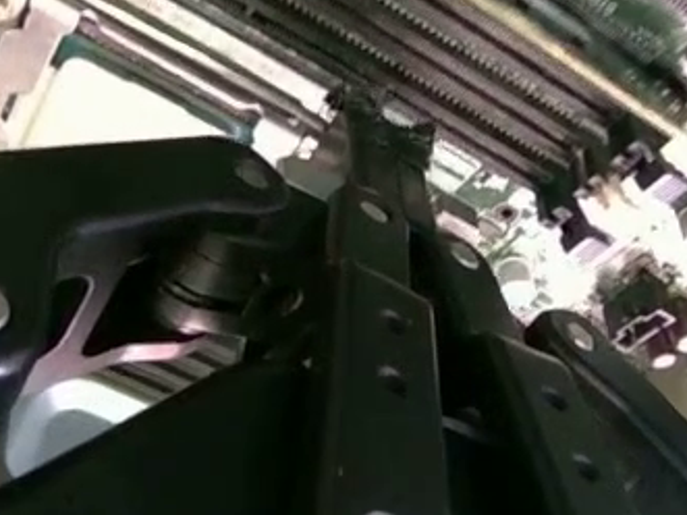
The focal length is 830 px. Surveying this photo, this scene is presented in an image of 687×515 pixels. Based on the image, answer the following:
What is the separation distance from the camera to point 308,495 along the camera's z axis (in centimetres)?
6.7

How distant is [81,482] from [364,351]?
31 millimetres

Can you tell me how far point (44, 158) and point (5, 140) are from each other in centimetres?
8.7

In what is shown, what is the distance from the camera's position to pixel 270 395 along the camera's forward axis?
83 millimetres

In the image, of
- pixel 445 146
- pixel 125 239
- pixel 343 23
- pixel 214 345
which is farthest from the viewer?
pixel 445 146

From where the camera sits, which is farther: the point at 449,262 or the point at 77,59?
the point at 77,59

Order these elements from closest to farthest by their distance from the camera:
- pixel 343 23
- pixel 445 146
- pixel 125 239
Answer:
pixel 125 239 < pixel 343 23 < pixel 445 146

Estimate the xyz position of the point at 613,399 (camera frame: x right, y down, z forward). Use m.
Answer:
(0.034, 0.018, 0.108)

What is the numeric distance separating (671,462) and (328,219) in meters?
0.052

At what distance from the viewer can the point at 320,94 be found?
0.163 m

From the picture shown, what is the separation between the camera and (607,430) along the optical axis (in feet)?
0.350

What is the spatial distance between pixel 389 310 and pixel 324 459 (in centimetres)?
2.7

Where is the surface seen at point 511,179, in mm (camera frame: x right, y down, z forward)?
(35, -16, 172)

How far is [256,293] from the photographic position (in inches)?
4.35

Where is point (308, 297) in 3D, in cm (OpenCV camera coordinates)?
(-0.4, 0.5, 10.0)

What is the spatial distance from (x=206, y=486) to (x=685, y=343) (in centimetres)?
15.2

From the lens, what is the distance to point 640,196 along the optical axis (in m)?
0.157

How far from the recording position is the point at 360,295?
0.304 feet

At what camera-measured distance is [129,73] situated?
0.158 meters

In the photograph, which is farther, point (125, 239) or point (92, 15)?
point (92, 15)

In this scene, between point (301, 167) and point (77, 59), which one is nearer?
point (301, 167)

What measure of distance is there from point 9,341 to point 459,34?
0.350ft

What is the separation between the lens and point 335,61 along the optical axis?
0.158 meters
